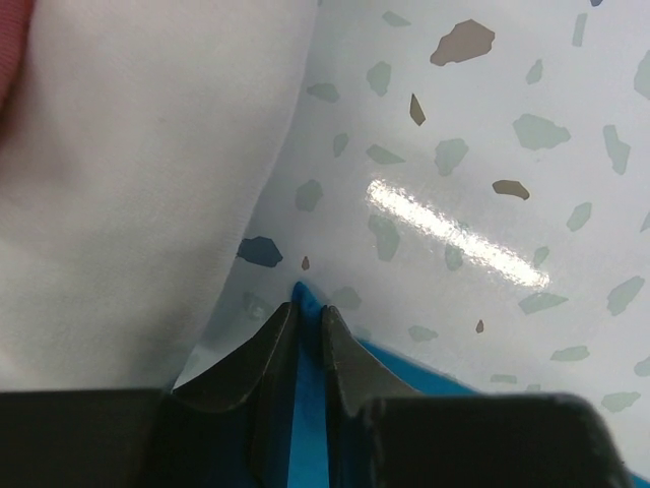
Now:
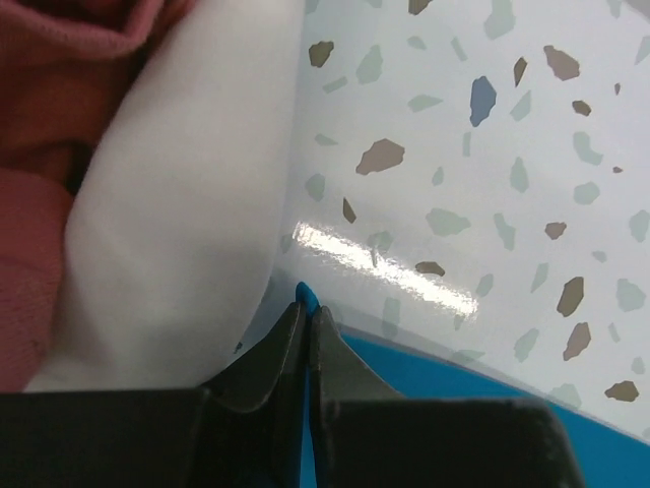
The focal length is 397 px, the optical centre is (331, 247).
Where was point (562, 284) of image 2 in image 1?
out of view
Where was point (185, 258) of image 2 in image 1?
[175, 52]
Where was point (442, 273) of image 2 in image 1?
[525, 197]
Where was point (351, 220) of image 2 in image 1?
[419, 121]
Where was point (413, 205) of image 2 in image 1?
[498, 108]
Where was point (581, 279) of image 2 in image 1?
out of view
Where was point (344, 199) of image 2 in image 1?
[413, 96]
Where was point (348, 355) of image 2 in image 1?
on the gripper
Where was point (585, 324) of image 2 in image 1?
out of view
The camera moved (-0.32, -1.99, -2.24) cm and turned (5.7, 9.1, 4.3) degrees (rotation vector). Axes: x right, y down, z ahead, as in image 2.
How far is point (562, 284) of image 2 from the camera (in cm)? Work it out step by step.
Same point in image 1: out of view, so can't triangulate
Depth by eye ≈ 18.9 cm
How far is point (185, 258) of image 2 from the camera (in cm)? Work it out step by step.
Same point in image 1: (175, 52)
Lens distortion: small
With the camera's turn undone = (175, 52) rotated by (-5.7, -9.1, -4.3) degrees = (92, 100)
Disparity in y = 100 - 258 = -158 px
Pixels from centre = 100 - 247 = -147 px
Depth = (focal length · move down - pixels from centre · move ahead) / disparity = (397 · (-1.99) - (-147) · (-2.24)) / (-158) = (-790.03 - 329.28) / (-158) = -1119.31 / (-158) = 7.1 cm
